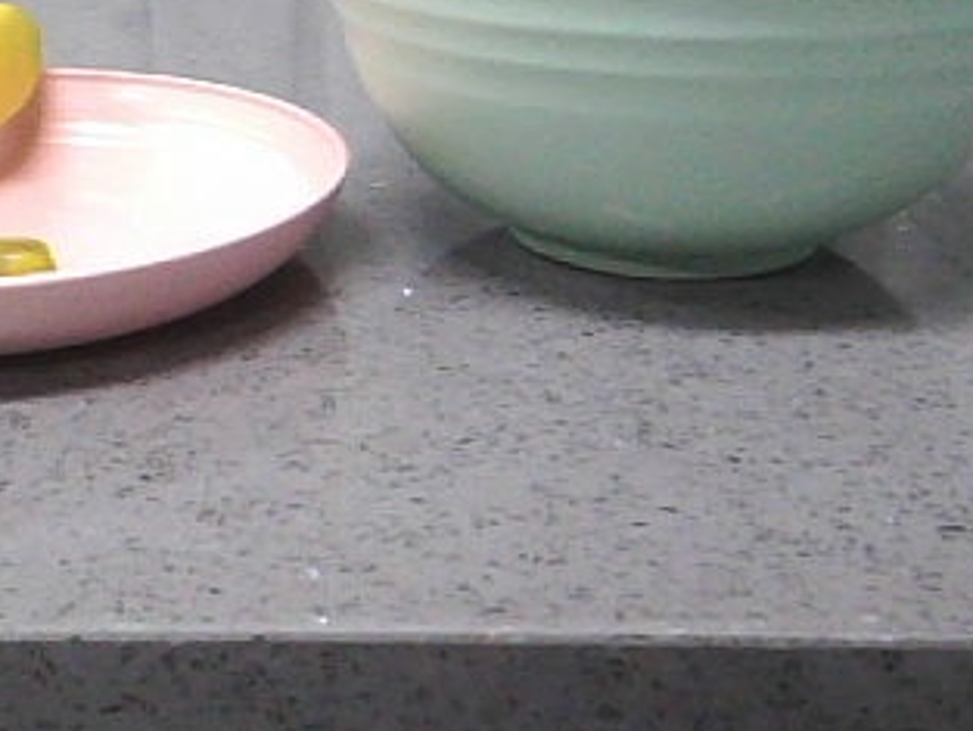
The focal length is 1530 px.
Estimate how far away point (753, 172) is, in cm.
34.0
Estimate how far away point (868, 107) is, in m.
0.334
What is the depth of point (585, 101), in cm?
33.5
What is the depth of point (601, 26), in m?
0.324
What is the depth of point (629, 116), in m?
0.333
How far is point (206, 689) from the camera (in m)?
0.256
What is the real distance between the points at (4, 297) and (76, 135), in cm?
18.5
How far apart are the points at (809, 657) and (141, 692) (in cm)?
11.1
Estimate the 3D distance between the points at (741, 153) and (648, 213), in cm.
2.6
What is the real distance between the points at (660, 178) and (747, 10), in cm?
4.2
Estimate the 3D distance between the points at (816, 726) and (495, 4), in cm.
16.6
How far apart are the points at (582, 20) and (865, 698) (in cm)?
15.2
